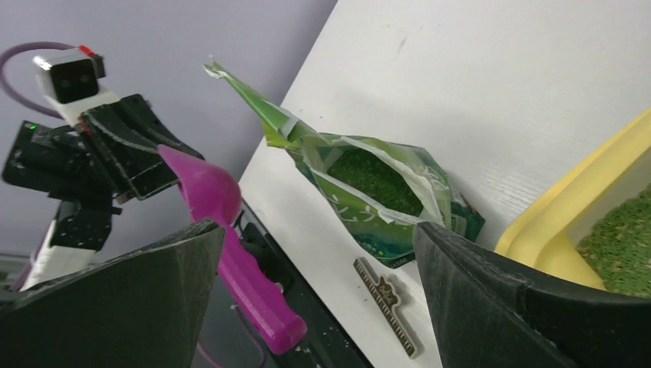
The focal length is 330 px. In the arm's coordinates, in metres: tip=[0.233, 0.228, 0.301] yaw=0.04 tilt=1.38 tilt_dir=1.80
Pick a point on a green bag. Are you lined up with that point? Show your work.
Green bag: at (345, 162)
Going straight down, the gripper lands at: (513, 286)
Offset right in the image ≈ -0.066 m
Offset up in the image ≈ 0.096 m
Image right, in the arm's axes = (cos(yaw), sin(yaw)) = (cos(0.04), sin(0.04)) = (0.999, 0.040)
Image up, in the arm's axes = (-sin(yaw), cos(yaw)) = (-0.040, 0.999)
Move = offset right × image right + offset up × image up = -0.066 × (0.999, 0.040) + 0.096 × (-0.040, 0.999) = (-0.070, 0.093) m
New position = tip + move = (0.233, 0.228) + (-0.070, 0.093) = (0.163, 0.321) m
Length of the move = √((-0.070)² + 0.093²) = 0.116 m
Lined up (within 0.02 m)? 0.116 ≥ 0.02, so no
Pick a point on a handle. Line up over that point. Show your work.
Handle: at (279, 325)
Going straight down, the gripper lands at: (513, 286)
Offset right in the image ≈ -0.051 m
Offset up in the image ≈ -0.042 m
Image right, in the arm's axes = (cos(yaw), sin(yaw)) = (cos(0.04), sin(0.04)) = (0.999, 0.040)
Image up, in the arm's axes = (-sin(yaw), cos(yaw)) = (-0.040, 0.999)
Move = offset right × image right + offset up × image up = -0.051 × (0.999, 0.040) + (-0.042) × (-0.040, 0.999) = (-0.049, -0.044) m
New position = tip + move = (0.233, 0.228) + (-0.049, -0.044) = (0.184, 0.184) m
Length of the move = √((-0.049)² + (-0.044)²) = 0.066 m
Lined up already (within 0.02 m)? 0.066 ≥ 0.02, so no
